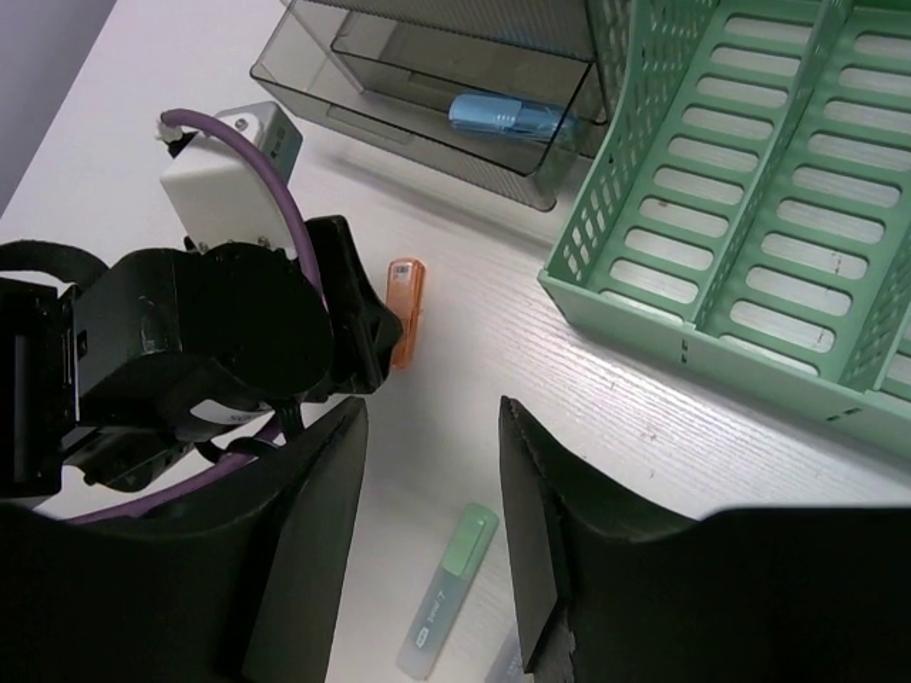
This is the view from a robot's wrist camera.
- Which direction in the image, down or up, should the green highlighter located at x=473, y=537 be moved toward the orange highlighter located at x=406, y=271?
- up
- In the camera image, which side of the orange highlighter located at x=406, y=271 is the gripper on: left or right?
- right
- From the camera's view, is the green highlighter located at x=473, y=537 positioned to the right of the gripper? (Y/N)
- Y
